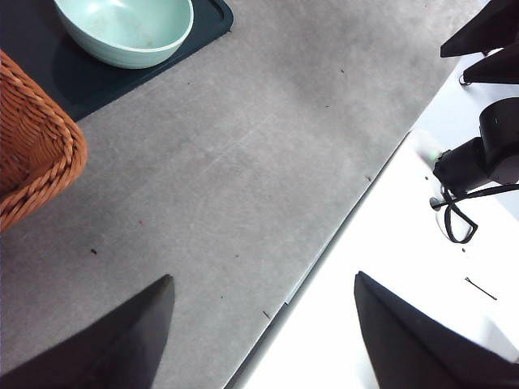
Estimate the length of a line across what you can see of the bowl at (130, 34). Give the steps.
True span ~ 10.0 cm
Opposite edges: (70, 34), (188, 34)
Span in the image = 188 - 70 = 118 px
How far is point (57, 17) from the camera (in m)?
0.349
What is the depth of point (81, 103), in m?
0.328
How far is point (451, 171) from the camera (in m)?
0.488
